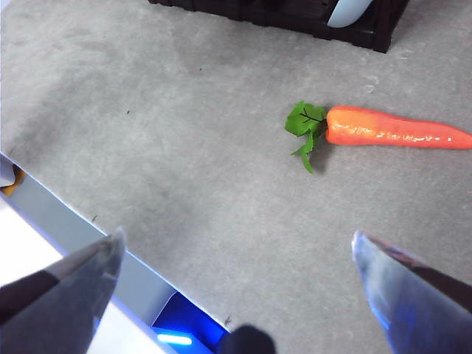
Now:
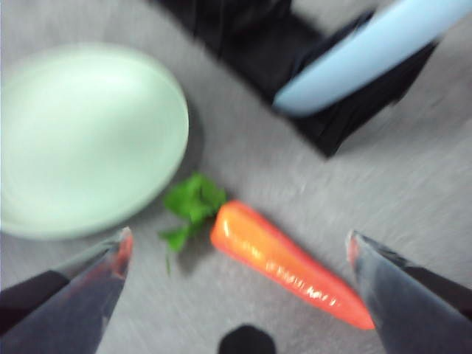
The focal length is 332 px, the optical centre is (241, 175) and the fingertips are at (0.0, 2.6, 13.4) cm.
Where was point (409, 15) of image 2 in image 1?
out of view
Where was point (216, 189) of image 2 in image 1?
[315, 107]
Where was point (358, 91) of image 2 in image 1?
out of view
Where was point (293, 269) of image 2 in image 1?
[398, 129]
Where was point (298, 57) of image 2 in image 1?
out of view
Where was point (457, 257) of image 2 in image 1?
out of view
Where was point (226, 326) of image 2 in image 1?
[367, 190]
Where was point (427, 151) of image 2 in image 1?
[462, 11]
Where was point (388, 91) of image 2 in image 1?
out of view
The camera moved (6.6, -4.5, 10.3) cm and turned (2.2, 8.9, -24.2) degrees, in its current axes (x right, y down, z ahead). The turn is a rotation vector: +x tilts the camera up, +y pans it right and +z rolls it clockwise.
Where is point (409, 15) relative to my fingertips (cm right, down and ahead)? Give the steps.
Same point in image 1: out of view, so can't triangulate
Depth ~ 17.4 cm
Right of the camera = (x - centre x) * depth / focal length = (409 - 241) * 17.4 / 332 = 8.8 cm
Down from the camera = (y - centre y) * depth / focal length = (15 - 175) * 17.4 / 332 = -8.4 cm
From the fingertips = (right, down, depth) - fingertips = (8.8, -8.4, 17.4) - (0.0, 2.6, 13.4) = (8.8, -11.0, 4.0) cm
Between the fingers? no
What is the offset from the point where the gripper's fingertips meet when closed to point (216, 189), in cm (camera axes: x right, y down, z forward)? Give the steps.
Same point in image 1: (315, 107)
Lens distortion: small
Corrected for the turn = (315, 107) rotated by (-2.2, -8.9, 24.2) degrees = (281, 146)
Shift in x = 281 - 216 = 65 px
Pixels from centre = 281 - 241 = 40 px
Depth = (focal length * move right - pixels from centre * move ahead) / shift = (332 * 6.6 - 40 * 10.3) / 65 = (2191.2 - 412) / 65 = 1779.2 / 65 = 27.4 cm
Right of the camera = (x - centre x) * depth / focal length = (216 - 241) * 27.4 / 332 = -2.1 cm
Down from the camera = (y - centre y) * depth / focal length = (189 - 175) * 27.4 / 332 = 1.2 cm
From the fingertips = (right, down, depth) - fingertips = (-2.1, 1.2, 27.4) - (0.0, 2.6, 13.4) = (-2.1, -1.4, 14.0) cm
Between the fingers? no
